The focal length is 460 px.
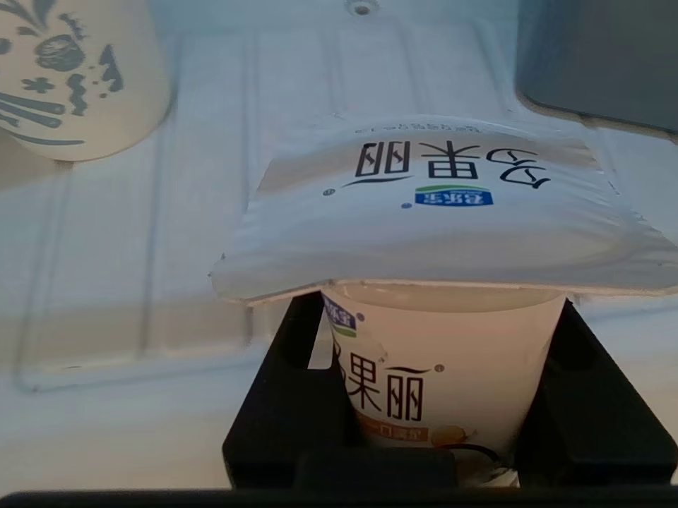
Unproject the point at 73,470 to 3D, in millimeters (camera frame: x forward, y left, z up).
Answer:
(152, 82, -68)

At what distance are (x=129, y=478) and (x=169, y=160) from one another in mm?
122

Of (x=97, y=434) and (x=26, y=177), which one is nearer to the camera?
(x=97, y=434)

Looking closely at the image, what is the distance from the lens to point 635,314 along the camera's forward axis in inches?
6.34

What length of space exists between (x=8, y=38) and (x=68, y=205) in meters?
0.066

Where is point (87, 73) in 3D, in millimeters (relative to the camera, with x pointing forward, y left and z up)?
(171, 87, 63)

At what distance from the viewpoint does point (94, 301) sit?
0.579ft

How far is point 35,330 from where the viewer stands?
0.567ft

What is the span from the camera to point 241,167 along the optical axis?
0.200 meters

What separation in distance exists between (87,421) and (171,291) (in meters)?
0.049

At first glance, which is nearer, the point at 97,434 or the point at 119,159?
the point at 97,434

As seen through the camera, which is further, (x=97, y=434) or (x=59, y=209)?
(x=59, y=209)

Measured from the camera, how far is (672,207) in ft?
0.587

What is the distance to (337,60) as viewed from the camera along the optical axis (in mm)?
225

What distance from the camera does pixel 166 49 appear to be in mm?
233

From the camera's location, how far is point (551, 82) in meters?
0.190

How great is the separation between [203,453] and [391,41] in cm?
19.9

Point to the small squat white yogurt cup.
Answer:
(448, 366)
